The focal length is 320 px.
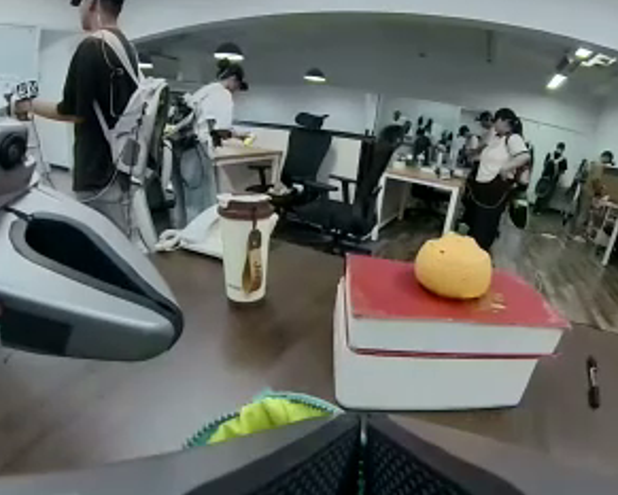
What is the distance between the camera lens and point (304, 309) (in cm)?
57.0

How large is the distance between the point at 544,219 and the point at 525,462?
5.935m

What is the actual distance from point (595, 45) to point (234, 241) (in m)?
3.066

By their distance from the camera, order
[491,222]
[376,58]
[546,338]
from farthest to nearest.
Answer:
1. [376,58]
2. [491,222]
3. [546,338]

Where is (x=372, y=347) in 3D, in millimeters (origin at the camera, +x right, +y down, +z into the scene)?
(66, 107, 325)

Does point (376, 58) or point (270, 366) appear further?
point (376, 58)

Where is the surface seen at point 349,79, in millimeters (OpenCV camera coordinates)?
(606, -2852, 5092)

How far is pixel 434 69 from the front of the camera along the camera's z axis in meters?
4.565

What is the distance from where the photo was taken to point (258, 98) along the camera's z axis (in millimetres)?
5753

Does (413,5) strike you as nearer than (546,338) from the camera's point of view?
No

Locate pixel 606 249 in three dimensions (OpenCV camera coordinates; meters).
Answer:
(4.327, -0.030, 3.470)

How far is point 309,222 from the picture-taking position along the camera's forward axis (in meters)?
2.646

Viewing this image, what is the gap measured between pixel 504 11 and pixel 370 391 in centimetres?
296.1

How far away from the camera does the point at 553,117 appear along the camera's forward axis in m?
4.134

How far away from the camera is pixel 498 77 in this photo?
427.6cm

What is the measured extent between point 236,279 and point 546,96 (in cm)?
586.2

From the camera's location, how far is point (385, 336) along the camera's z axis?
0.319 metres

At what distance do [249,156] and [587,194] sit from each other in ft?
16.521

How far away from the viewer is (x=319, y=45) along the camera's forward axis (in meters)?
5.079

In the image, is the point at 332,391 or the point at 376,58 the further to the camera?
the point at 376,58

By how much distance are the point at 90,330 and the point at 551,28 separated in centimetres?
310.0

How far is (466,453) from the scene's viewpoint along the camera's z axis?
0.067 metres

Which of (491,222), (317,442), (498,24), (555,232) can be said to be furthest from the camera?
(555,232)
